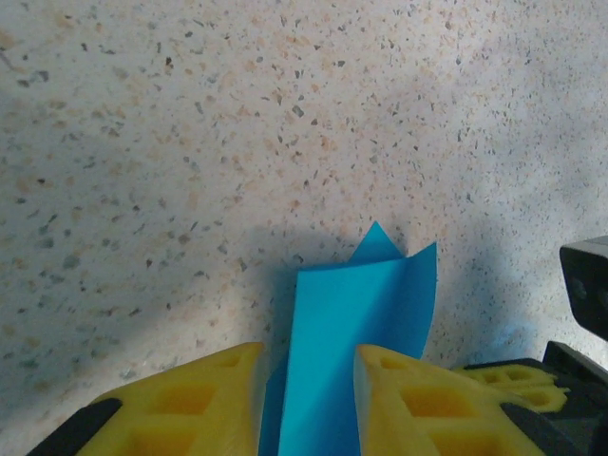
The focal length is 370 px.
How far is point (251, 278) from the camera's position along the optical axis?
0.123 m

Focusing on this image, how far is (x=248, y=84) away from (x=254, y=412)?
3.72 inches

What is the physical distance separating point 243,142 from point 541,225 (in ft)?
0.730

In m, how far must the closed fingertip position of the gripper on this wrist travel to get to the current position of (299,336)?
0.028

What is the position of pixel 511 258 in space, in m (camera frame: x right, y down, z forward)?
(0.127, 0.019, 0.225)

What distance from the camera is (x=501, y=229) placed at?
21.5cm

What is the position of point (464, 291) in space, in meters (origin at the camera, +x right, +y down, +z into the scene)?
(0.086, 0.034, 0.197)

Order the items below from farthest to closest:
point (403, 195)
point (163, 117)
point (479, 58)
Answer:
point (479, 58) > point (403, 195) > point (163, 117)

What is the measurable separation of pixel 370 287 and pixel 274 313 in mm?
38

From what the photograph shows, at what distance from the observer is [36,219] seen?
0.291ft

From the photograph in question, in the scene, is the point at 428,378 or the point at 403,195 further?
the point at 403,195

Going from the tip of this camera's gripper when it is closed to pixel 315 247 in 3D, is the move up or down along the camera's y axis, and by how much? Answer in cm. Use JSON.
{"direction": "up", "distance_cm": 2.7}

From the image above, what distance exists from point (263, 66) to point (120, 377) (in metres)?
0.103

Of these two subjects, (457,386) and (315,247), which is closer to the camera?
(457,386)

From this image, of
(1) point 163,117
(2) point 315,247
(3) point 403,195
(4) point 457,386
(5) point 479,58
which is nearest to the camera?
(4) point 457,386

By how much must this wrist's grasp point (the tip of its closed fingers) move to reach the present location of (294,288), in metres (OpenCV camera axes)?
(-0.004, -0.012, 0.040)

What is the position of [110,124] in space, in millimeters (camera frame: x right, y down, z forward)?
(-51, -27, 96)

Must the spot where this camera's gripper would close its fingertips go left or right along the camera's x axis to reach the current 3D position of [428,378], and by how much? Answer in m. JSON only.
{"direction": "right", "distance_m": 0.023}

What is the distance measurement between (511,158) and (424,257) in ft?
0.364

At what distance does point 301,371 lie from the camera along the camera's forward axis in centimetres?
12.3

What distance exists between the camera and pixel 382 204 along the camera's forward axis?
15.7cm

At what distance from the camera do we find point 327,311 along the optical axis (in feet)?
0.419

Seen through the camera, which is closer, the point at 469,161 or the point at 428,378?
the point at 428,378

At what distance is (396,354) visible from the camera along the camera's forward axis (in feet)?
0.271

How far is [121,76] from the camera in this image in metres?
0.097

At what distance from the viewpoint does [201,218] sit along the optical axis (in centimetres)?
11.2

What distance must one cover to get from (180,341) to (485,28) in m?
0.210
